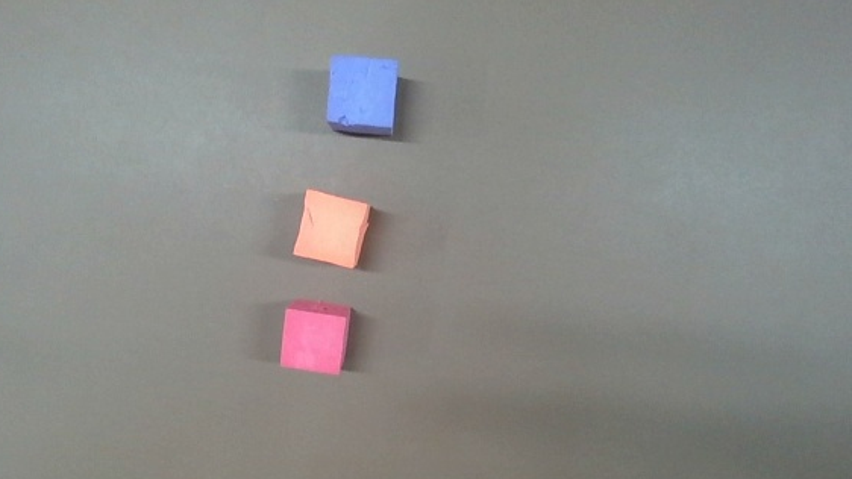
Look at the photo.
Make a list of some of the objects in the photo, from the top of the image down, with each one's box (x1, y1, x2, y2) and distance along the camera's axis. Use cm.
- blue cube: [327, 56, 399, 136], 53.2 cm
- orange cube: [294, 189, 370, 268], 55.5 cm
- pink cube: [280, 300, 352, 376], 57.4 cm

